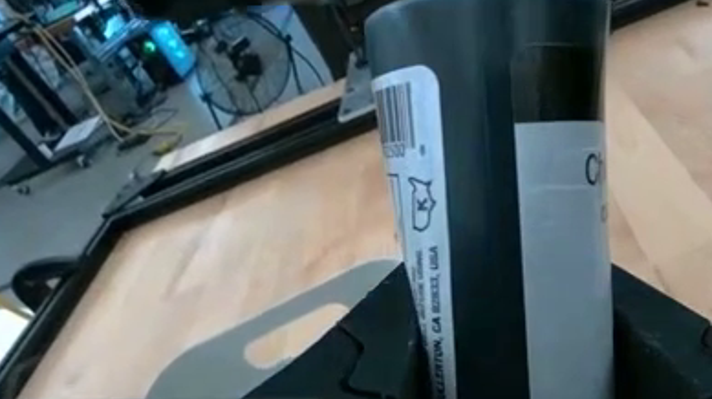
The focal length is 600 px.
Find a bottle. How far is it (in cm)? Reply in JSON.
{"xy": [487, 41], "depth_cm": 7.2}
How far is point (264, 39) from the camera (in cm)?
334.4
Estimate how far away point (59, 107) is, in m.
4.375
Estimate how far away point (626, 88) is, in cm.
47.5
